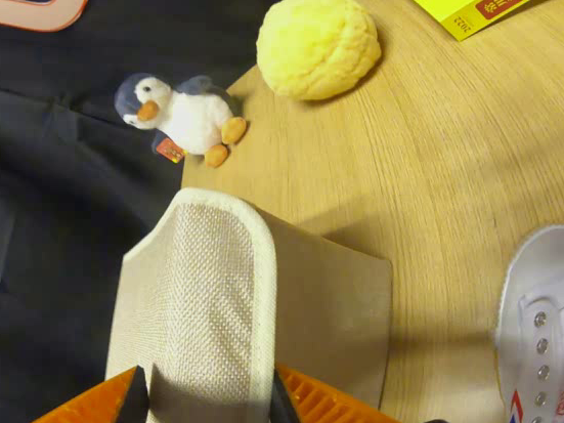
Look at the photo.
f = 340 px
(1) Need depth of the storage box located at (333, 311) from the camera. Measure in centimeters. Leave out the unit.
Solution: 19.9
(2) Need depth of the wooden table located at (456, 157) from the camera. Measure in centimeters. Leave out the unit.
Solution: 27.6
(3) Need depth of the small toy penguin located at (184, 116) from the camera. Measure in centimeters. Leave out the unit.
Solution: 50.0
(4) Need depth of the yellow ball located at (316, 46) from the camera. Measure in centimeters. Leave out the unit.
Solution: 31.9
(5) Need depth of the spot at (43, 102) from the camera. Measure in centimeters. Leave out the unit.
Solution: 74.7
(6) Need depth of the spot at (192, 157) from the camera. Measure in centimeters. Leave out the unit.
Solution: 67.3
